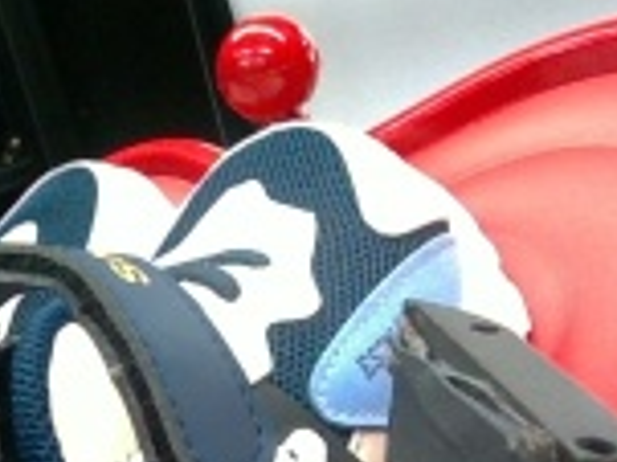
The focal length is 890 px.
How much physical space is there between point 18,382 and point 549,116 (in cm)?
18.9

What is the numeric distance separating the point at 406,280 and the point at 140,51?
4.703ft

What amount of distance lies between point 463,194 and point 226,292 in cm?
10.6

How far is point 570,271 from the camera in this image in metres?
0.212

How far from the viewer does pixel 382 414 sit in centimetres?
15.2

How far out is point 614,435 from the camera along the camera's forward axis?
7.7cm

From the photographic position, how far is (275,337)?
154 millimetres

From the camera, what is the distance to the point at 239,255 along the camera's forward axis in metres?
0.175

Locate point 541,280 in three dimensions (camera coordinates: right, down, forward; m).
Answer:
(0.051, 0.012, 0.215)

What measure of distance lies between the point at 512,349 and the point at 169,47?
1508 millimetres

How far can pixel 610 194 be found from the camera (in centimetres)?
22.1

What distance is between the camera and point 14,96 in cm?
142.6

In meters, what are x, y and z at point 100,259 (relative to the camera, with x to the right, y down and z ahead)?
(-0.028, 0.004, 0.117)

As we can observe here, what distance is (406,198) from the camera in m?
0.198

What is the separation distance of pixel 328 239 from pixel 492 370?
0.096m

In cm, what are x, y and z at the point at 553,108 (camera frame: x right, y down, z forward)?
(6.1, -3.1, 25.0)

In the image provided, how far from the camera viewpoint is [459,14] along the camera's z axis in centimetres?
158.9

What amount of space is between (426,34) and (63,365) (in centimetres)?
156.8
